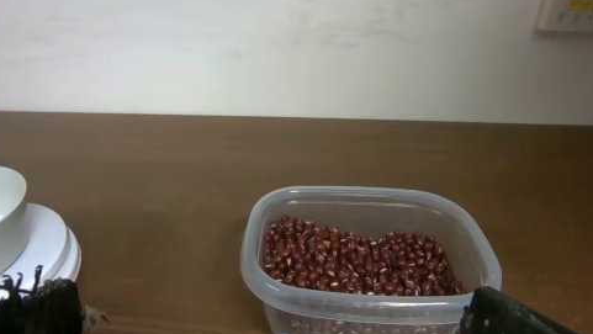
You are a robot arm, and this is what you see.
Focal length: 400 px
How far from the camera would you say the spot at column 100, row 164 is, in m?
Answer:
0.488
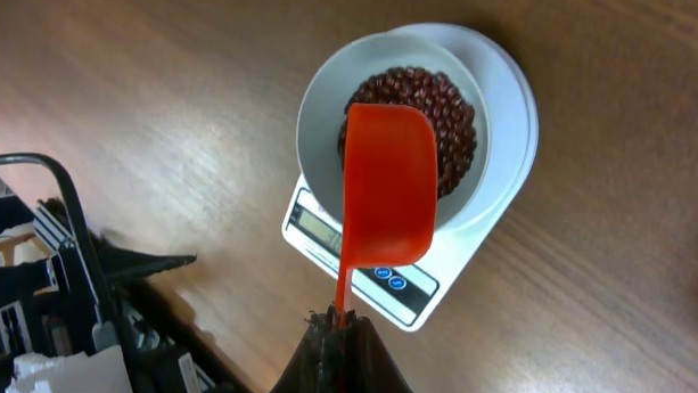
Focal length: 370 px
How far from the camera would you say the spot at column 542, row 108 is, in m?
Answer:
0.250
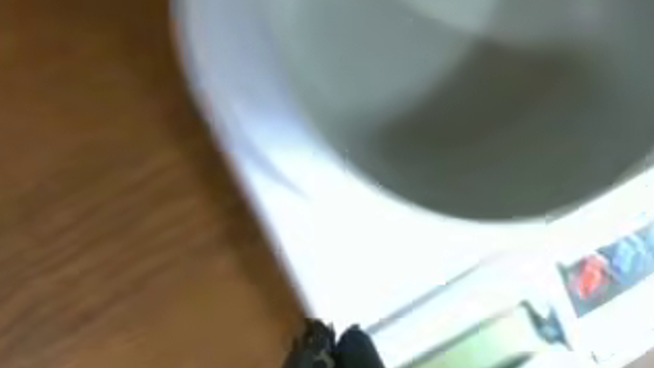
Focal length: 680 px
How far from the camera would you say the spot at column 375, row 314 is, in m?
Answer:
0.219
